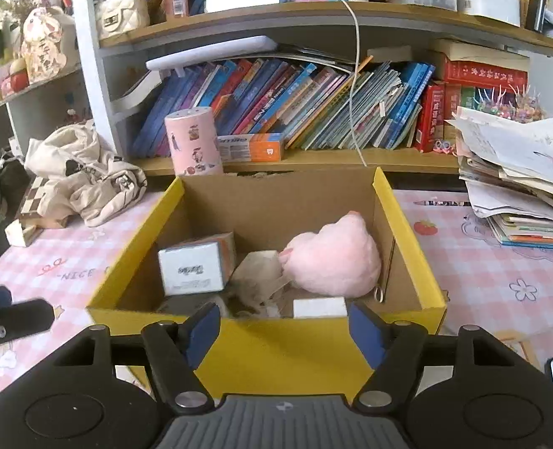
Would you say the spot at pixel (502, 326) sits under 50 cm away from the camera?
yes
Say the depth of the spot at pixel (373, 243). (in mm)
307
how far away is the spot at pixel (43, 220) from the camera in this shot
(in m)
0.517
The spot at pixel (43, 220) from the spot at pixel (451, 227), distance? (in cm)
75.9
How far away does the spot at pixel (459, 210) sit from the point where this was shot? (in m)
0.473
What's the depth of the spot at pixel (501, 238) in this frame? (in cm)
38.1
